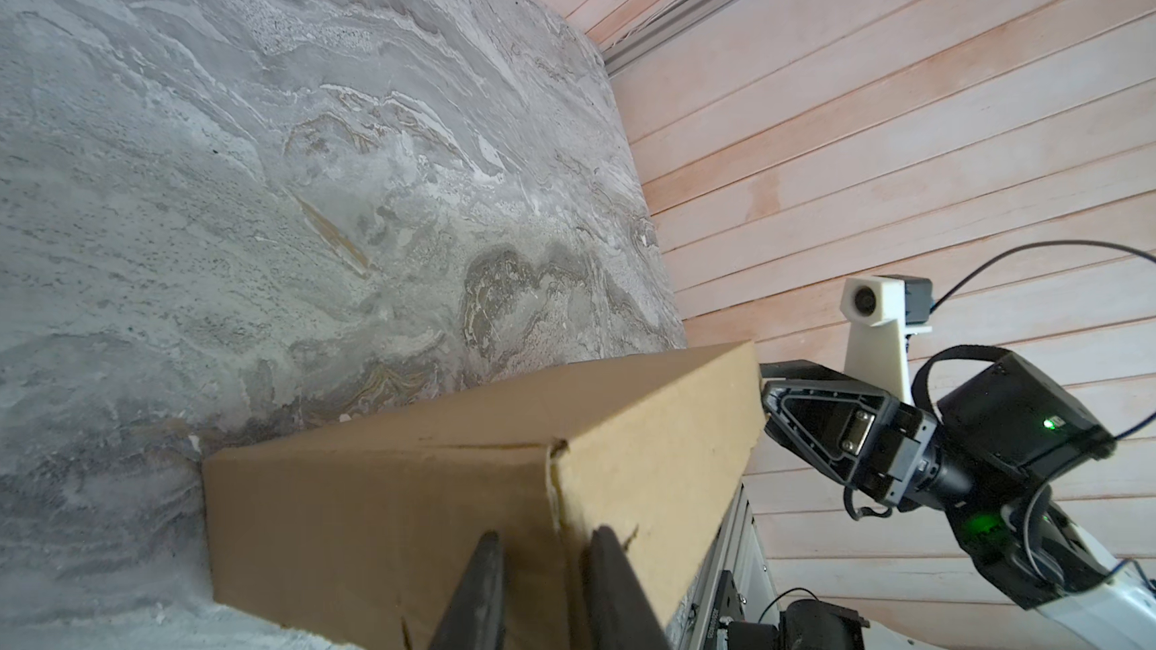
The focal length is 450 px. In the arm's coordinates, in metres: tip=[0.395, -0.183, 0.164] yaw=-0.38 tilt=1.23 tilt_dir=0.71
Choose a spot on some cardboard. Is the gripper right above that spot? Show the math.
Cardboard: pixel (403, 508)
Where the gripper would land: (461, 561)
Gap right in the image ~ -0.008 m
Gap up in the image ~ 0.012 m
Image right, in the arm's axes = (cos(yaw), sin(yaw)) = (cos(-0.38), sin(-0.38)) = (0.929, -0.371)
Image up, in the arm's axes = (-sin(yaw), cos(yaw)) = (0.371, 0.929)
Move = gap right * image right + gap up * image up = -0.008 * (0.929, -0.371) + 0.012 * (0.371, 0.929) = (-0.003, 0.014) m
Goal = tip + move = (0.395, -0.183) + (-0.003, 0.014) = (0.392, -0.169) m
Length of the move = sqrt((-0.003)**2 + 0.014**2) = 0.014 m
Lined up (within 0.02 m)? 0.014 < 0.02, so yes
